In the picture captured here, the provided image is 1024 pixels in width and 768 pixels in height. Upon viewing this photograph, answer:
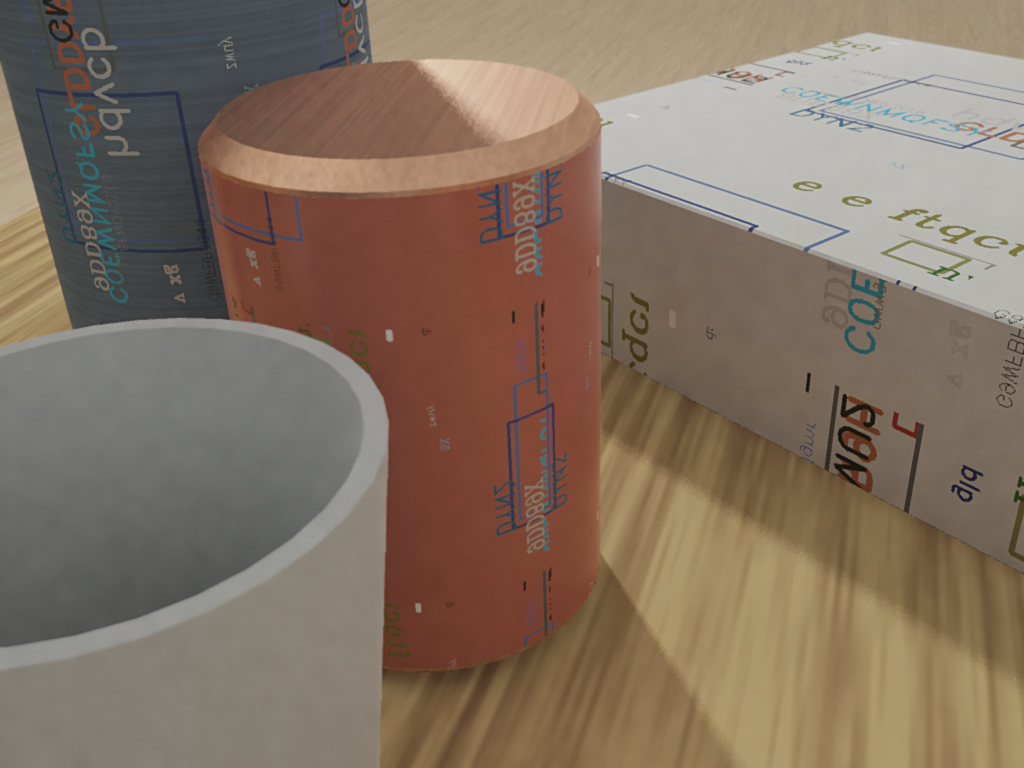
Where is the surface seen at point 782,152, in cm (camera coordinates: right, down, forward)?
(8.2, -7.0, 32.6)

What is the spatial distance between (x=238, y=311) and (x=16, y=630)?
0.07 meters

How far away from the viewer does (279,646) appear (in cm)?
11.5

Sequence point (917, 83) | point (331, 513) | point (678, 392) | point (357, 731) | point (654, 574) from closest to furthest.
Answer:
point (331, 513), point (357, 731), point (654, 574), point (678, 392), point (917, 83)

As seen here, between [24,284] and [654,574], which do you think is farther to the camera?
[24,284]

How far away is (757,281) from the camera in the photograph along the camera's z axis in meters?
0.28

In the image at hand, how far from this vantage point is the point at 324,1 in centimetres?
24.3

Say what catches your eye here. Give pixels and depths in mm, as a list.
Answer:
- can (446, 317): 181 mm

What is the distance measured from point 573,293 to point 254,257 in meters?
0.06

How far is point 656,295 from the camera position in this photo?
31.2 cm

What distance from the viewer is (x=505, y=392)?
19.2cm

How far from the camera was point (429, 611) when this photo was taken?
0.21 meters

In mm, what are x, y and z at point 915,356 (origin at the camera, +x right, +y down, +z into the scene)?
(92, -6, 247)

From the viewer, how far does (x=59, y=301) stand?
15.51 inches

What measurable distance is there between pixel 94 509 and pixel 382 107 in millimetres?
86

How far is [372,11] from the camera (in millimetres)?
4022

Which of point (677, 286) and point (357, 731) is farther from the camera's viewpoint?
point (677, 286)

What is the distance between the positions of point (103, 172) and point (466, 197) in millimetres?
110
